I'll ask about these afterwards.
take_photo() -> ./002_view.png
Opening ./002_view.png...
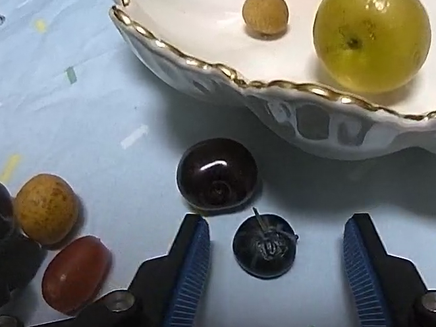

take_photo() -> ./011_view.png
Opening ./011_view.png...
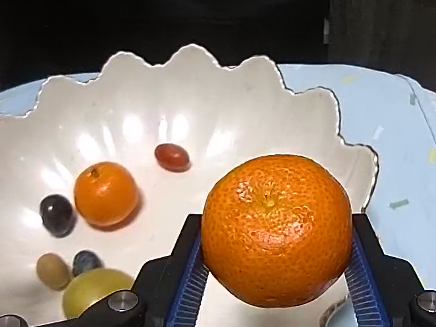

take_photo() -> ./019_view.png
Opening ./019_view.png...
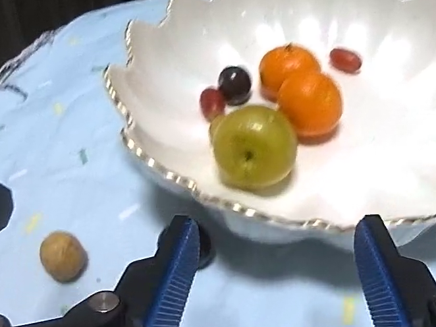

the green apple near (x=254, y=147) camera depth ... 8.5 inches.
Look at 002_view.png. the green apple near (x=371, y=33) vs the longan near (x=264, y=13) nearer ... The green apple.
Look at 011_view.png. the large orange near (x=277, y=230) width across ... 1.6 inches.
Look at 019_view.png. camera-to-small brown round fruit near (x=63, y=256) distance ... 7.1 inches.
